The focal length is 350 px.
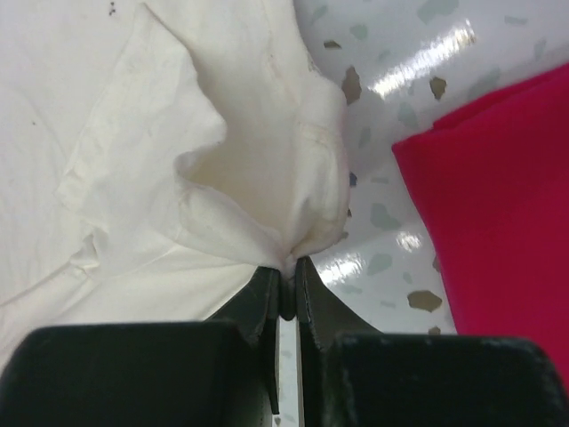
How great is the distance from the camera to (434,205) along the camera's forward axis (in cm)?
19.3

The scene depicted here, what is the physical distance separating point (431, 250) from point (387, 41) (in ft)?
0.418

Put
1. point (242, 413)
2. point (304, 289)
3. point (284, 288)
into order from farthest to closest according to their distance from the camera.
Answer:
1. point (284, 288)
2. point (304, 289)
3. point (242, 413)

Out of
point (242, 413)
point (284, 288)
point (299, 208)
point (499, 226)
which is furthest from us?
point (499, 226)

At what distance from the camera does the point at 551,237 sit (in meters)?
0.180

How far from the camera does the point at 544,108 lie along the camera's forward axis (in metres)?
0.162

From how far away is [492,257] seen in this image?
0.625 ft

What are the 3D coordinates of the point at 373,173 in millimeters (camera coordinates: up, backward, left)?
(28, -220, -52)

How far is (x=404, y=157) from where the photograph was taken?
0.193m

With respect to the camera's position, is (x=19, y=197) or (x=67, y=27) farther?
(x=19, y=197)

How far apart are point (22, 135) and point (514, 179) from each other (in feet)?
1.275

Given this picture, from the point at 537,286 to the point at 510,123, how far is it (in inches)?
3.52

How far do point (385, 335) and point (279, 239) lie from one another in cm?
12.3

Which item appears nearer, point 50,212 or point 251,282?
point 251,282

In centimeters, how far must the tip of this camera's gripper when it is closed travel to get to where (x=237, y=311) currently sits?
6.6

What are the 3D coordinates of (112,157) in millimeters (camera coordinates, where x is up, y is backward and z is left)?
(49, -277, 143)

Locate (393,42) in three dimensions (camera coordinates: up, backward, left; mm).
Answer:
(99, -194, -57)

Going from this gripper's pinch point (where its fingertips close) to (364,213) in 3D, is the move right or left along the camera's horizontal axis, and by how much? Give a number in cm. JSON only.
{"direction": "right", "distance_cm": 4.9}

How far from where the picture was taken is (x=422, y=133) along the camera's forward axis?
201 millimetres

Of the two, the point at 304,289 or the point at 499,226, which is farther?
the point at 499,226

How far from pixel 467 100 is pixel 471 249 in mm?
82

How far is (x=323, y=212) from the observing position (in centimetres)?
16.1

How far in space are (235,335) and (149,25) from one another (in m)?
0.260

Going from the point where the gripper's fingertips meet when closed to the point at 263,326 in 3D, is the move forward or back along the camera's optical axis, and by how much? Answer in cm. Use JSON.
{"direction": "back", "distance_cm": 7.5}

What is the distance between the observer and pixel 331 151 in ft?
0.527

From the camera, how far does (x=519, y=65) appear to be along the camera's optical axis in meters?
0.178

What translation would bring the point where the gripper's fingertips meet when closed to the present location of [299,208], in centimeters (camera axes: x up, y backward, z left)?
(2.2, -0.4, -0.5)
